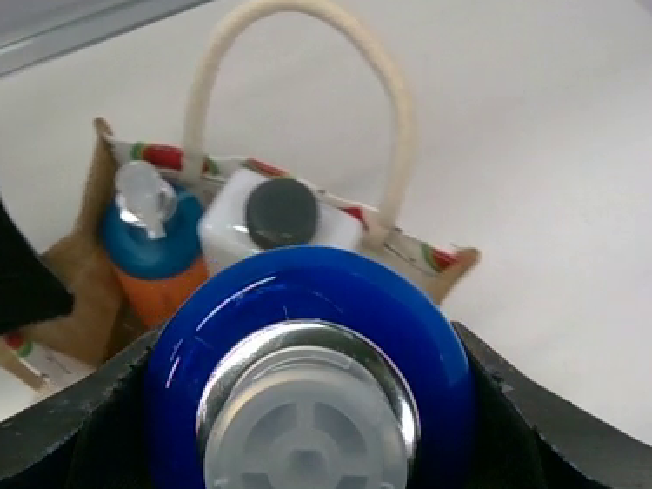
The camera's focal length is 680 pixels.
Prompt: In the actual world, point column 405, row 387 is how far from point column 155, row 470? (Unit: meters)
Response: It's about 0.042 meters.

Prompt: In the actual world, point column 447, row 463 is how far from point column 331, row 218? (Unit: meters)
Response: It's about 0.238 meters.

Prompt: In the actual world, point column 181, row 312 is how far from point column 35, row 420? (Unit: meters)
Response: It's about 0.027 meters.

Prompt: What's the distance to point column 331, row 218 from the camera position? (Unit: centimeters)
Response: 33.6 centimeters, roughly.

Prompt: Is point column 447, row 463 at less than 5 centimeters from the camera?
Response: No

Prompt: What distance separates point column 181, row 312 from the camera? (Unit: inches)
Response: It's roughly 4.3 inches from the lens.

